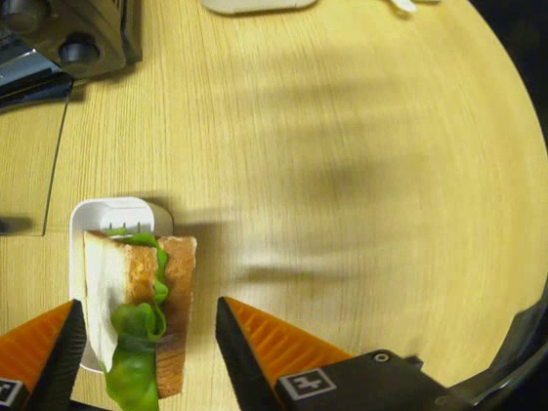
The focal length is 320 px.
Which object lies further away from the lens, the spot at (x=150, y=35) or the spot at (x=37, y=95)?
The spot at (x=150, y=35)
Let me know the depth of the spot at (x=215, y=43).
0.264 meters
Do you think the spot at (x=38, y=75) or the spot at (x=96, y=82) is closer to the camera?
The spot at (x=38, y=75)
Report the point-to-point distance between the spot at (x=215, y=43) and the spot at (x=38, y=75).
0.179 meters
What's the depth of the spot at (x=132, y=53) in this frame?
0.244 meters
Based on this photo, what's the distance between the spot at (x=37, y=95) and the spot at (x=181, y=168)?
0.173 meters
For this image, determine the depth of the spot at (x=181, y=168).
0.247 meters
